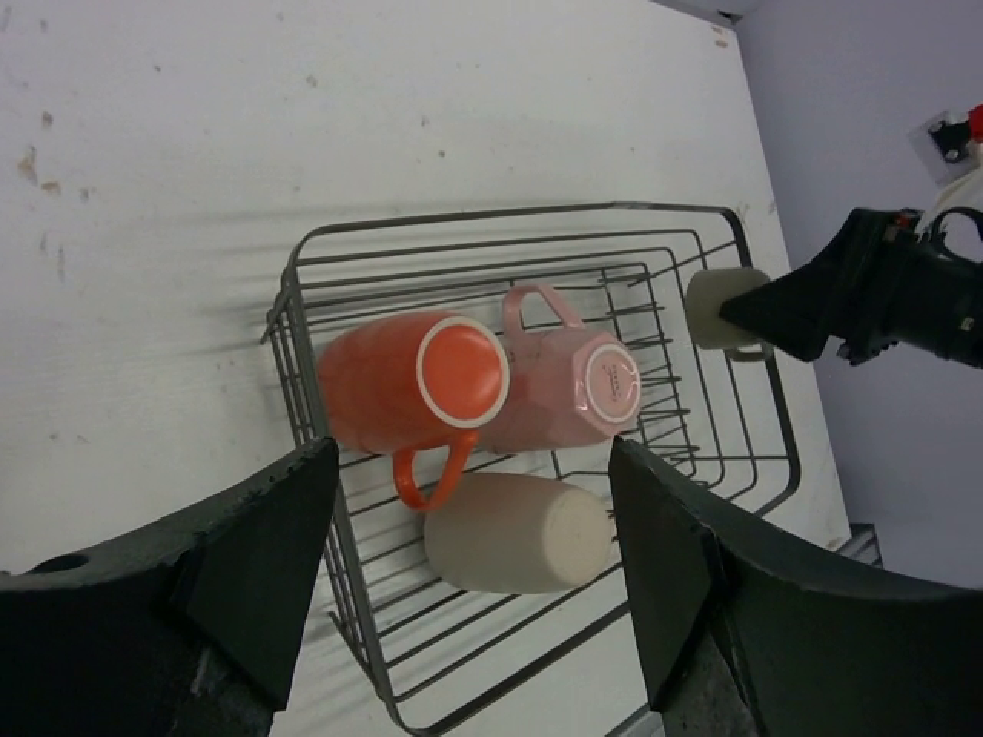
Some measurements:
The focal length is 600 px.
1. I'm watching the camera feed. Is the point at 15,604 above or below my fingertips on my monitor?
In the image, the point at 15,604 is below the fingertips.
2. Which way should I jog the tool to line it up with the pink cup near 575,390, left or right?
My answer: right.
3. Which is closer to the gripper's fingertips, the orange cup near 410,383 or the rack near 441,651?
It's the orange cup that's closer.
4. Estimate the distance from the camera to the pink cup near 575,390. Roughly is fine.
Roughly 342 millimeters from the viewpoint.
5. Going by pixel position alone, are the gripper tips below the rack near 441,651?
No.
